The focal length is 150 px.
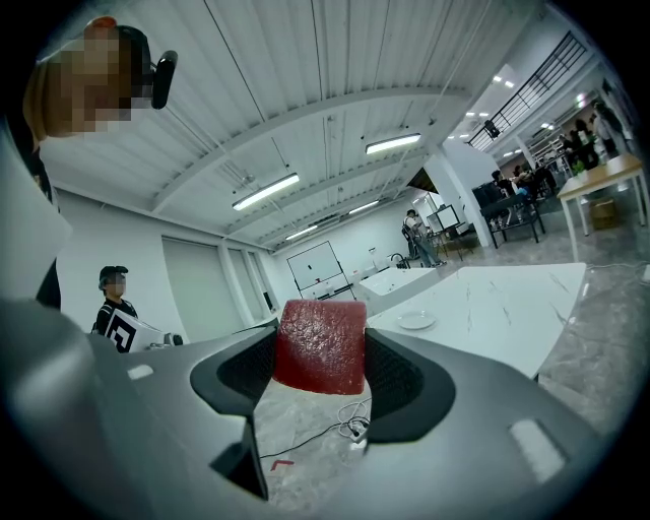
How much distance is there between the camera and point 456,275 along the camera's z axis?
28.98 inches

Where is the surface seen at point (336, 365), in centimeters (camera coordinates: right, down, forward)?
(0.9, 7.3, 8.9)

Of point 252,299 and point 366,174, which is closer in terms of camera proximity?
point 366,174

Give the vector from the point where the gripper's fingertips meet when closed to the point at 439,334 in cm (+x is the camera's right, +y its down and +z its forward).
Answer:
(39.2, 21.0, 29.6)

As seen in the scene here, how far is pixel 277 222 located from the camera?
4462 mm

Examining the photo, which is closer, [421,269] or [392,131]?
[421,269]

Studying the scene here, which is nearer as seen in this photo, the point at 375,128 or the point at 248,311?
the point at 375,128

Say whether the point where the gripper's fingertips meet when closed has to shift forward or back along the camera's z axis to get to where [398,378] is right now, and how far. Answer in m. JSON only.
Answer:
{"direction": "back", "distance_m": 0.048}

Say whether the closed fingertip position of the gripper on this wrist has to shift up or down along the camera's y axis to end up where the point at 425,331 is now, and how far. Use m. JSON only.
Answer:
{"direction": "down", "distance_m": 0.222}

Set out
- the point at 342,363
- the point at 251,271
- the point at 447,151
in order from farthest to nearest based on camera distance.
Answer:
the point at 251,271 > the point at 447,151 > the point at 342,363

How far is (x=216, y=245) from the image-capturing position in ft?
11.02

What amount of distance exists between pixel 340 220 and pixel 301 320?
5005 mm

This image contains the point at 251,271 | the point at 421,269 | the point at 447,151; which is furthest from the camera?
the point at 251,271

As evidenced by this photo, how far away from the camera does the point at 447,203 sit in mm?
3488

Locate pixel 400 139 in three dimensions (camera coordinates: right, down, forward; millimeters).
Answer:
(1385, -2062, 2172)

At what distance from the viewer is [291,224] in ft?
15.75

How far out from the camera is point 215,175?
1.85 m

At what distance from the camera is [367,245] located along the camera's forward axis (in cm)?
487.5

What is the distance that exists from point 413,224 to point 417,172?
222.9 centimetres

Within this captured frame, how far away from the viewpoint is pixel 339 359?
0.299 feet

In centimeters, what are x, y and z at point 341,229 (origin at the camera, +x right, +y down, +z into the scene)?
(61.8, -86.1, 493.9)

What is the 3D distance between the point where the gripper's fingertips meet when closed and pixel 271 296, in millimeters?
5124

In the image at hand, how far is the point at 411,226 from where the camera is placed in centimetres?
352.9

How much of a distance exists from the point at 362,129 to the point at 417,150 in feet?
7.38

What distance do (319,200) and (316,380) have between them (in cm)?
443.6

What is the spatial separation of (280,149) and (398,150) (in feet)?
9.47

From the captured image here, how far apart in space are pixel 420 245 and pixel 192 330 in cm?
516.9
